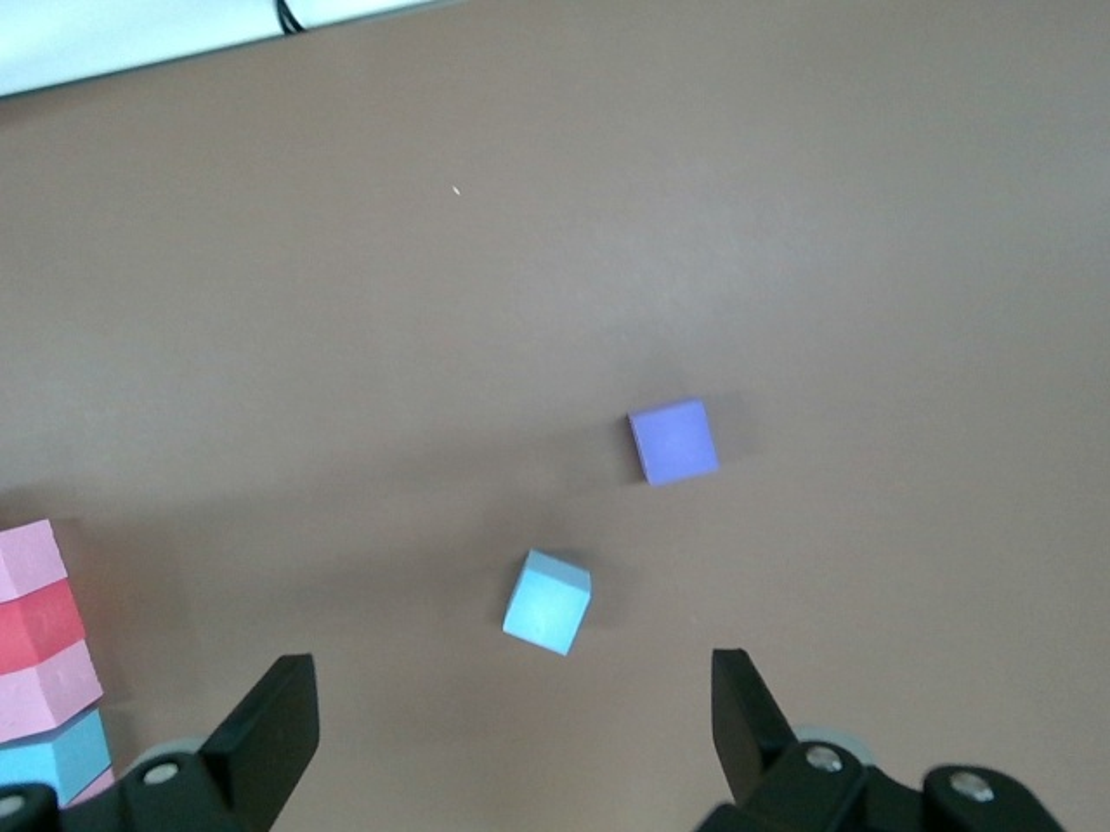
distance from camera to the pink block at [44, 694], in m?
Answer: 0.595 meters
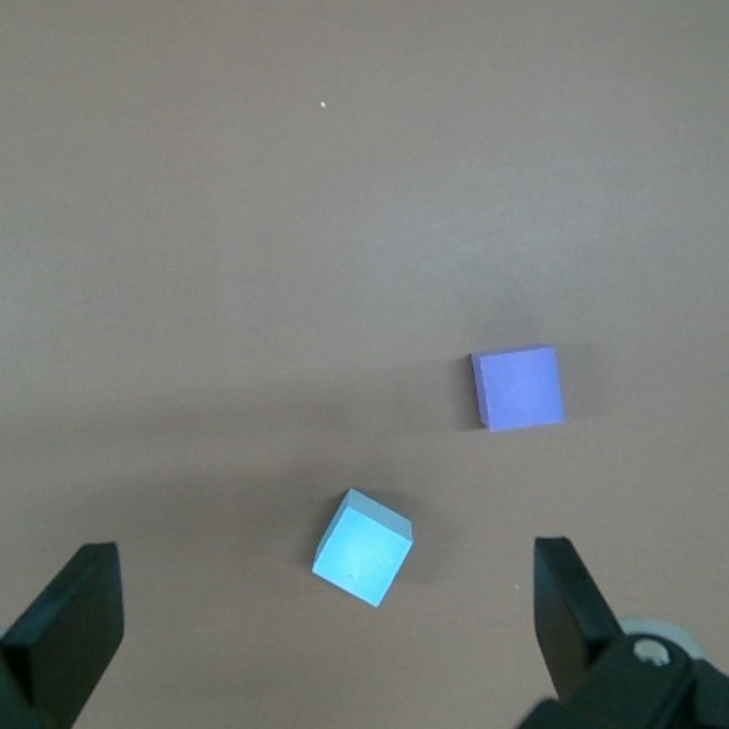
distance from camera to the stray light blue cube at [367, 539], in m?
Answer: 0.551 meters
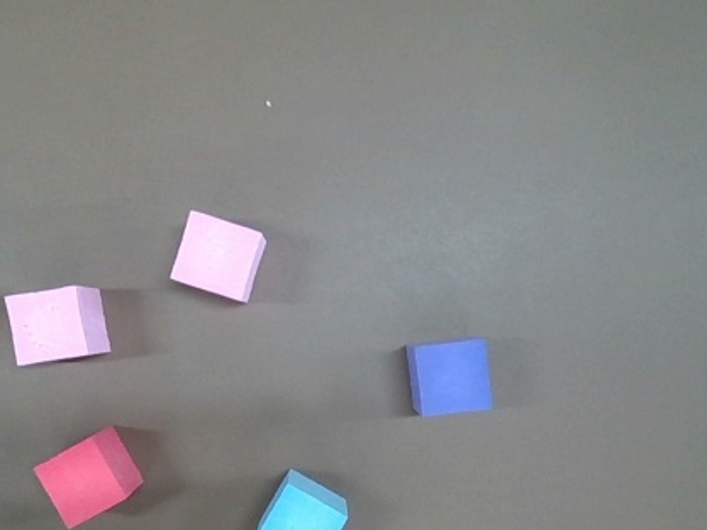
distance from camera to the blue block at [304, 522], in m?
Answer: 0.559 meters
